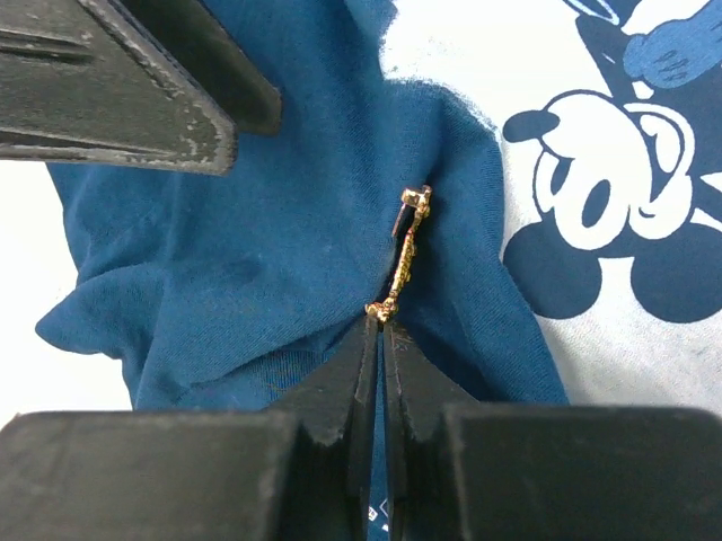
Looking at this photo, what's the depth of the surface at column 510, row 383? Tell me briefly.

That's 5.3in.

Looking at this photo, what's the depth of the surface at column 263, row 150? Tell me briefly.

That's 6.9in.

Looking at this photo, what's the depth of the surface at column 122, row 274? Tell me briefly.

That's 7.7in.

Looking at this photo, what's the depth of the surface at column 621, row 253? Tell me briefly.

That's 5.1in.

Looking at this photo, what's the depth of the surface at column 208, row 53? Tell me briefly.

That's 5.8in.

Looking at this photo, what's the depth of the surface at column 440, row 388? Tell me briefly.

That's 3.5in.

